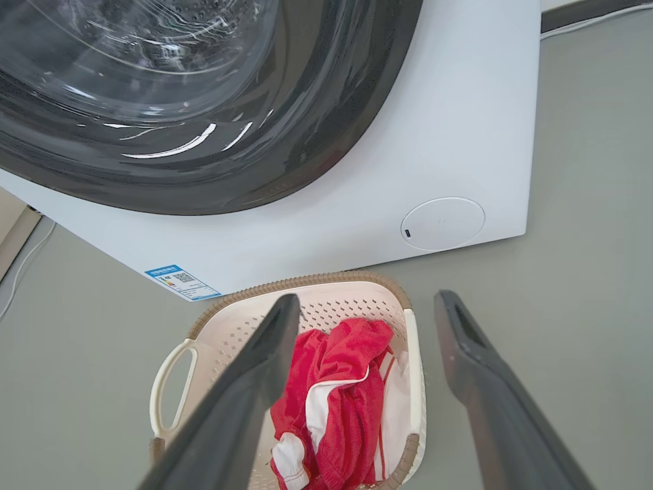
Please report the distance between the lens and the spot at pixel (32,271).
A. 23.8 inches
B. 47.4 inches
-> B
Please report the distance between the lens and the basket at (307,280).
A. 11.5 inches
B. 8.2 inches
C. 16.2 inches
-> C
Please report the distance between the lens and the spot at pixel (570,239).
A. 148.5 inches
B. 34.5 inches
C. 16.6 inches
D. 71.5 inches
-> C
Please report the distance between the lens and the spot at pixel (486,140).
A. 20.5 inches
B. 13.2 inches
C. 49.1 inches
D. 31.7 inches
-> B
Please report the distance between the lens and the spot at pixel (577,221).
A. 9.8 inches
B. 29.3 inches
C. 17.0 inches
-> C
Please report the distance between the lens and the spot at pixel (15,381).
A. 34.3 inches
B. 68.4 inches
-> A
